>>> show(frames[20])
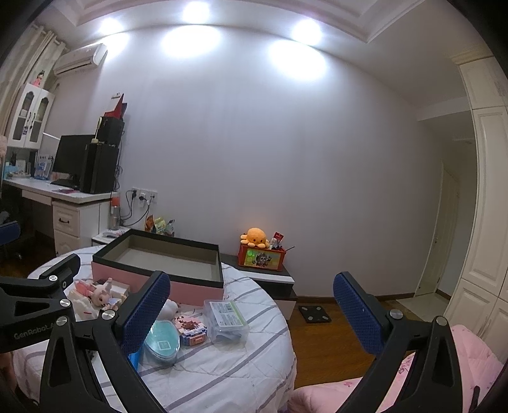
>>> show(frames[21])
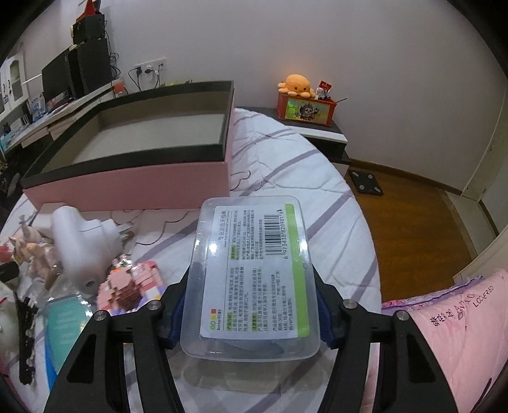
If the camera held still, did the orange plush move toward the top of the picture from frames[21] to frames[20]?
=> no
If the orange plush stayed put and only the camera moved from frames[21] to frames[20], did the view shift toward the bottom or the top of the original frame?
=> the top
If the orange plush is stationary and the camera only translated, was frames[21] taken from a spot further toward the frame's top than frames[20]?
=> no
